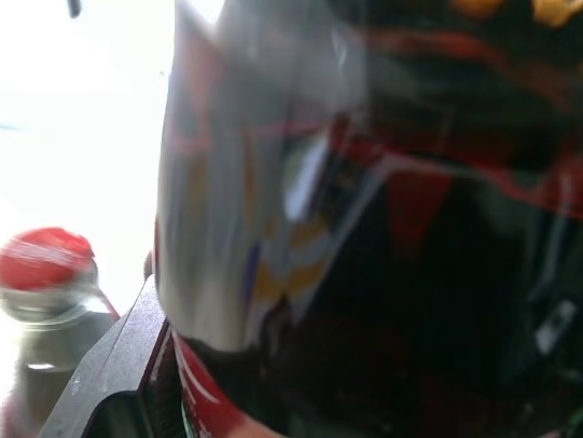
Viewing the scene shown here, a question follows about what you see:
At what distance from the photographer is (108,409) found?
5.8 centimetres

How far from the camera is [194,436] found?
68mm

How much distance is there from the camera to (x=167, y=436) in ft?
0.210

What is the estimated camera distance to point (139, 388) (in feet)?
0.194

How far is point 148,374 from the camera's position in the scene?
0.062 m

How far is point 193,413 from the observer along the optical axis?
0.065m

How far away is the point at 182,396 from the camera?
0.066 m

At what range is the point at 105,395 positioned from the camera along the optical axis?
0.058 m

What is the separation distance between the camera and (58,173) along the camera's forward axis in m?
0.406
